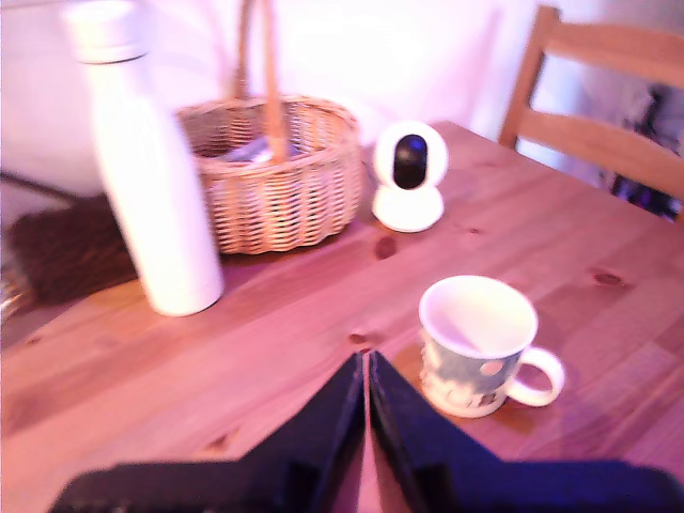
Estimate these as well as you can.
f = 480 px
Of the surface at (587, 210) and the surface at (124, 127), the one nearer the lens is the surface at (124, 127).
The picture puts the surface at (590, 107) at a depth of 101.0 centimeters.
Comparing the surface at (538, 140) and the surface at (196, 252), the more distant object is the surface at (538, 140).
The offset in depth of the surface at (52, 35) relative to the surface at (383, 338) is 7.8 centimeters.
